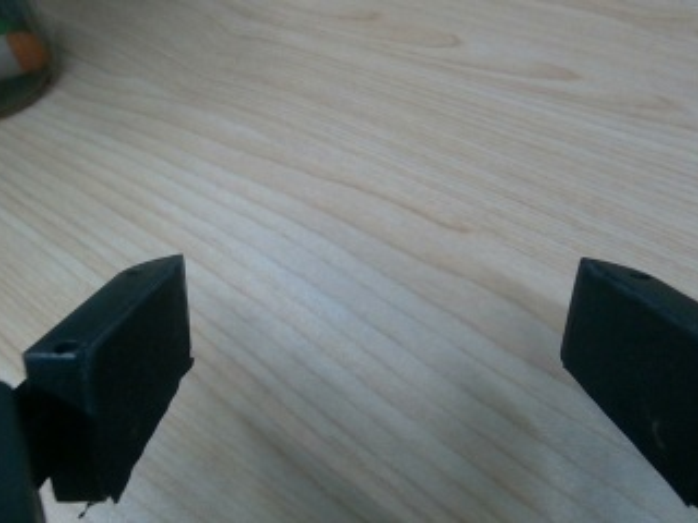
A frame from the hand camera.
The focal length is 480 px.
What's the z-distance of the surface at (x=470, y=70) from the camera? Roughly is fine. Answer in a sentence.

Along the camera's viewing axis, the surface at (x=470, y=70) is 8 in out.

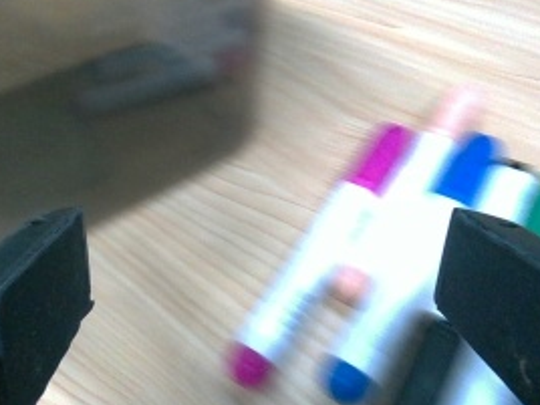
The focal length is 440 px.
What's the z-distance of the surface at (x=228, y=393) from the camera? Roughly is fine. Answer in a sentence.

Along the camera's viewing axis, the surface at (x=228, y=393) is 6 in out.

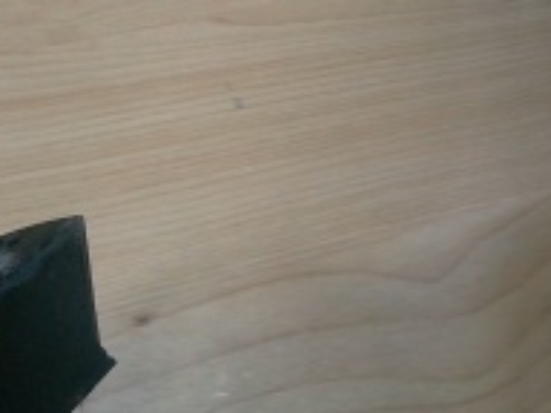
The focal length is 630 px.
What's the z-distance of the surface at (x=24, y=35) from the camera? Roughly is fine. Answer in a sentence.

Along the camera's viewing axis, the surface at (x=24, y=35) is 8 in out.

